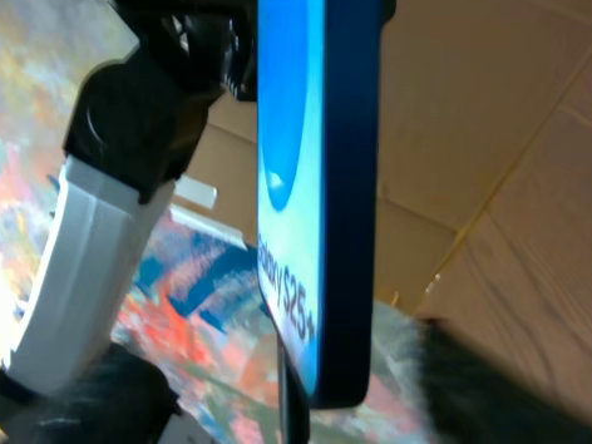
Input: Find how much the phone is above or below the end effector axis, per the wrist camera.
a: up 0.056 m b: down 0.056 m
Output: a: up 0.056 m
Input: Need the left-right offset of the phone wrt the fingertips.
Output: right 0.008 m
